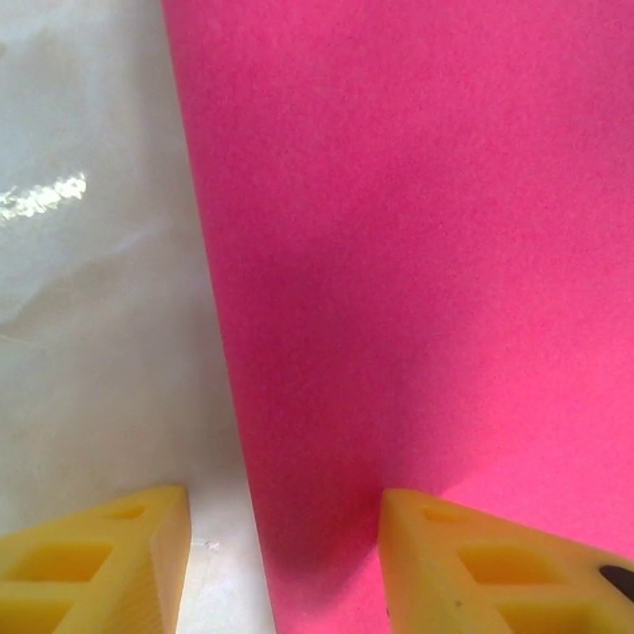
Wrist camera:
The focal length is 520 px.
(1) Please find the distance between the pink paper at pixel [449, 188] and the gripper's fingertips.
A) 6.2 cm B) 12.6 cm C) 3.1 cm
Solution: A
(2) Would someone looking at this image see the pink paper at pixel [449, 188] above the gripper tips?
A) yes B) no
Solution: A
